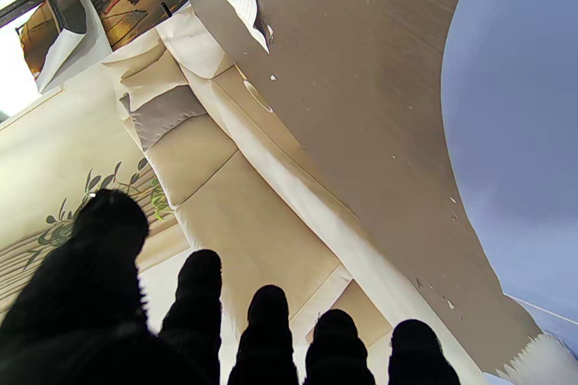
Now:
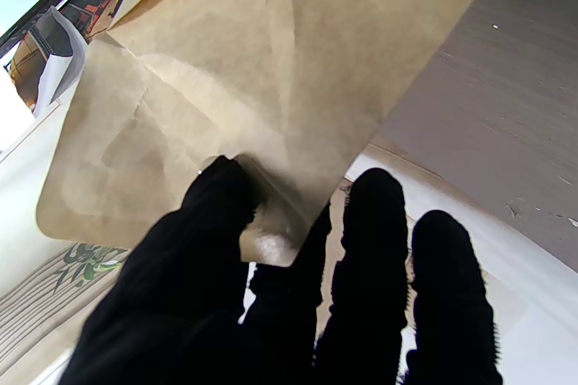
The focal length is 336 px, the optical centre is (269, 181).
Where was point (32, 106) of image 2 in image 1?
[36, 74]
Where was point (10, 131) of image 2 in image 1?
[10, 91]
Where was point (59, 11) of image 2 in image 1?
out of view
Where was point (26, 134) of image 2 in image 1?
[25, 111]
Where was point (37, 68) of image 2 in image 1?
[48, 38]
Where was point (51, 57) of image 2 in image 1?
[64, 31]
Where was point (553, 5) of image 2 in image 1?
[420, 161]
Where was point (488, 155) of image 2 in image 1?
[400, 235]
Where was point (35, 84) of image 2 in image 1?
[44, 53]
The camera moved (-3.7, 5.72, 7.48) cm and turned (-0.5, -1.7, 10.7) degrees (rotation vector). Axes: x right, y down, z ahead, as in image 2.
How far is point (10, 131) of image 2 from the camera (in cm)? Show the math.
In image 1: (10, 91)
Lens distortion: small
Corrected for the turn = (10, 91) rotated by (0.5, 1.7, -10.7) degrees = (13, 138)
Parallax in y = 138 − 131 = 7 px, too small to triangulate
Depth by eye ≈ 312.3 cm
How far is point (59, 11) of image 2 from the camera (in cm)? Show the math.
In image 1: out of view, so can't triangulate
Depth by eye ≈ 263.7 cm
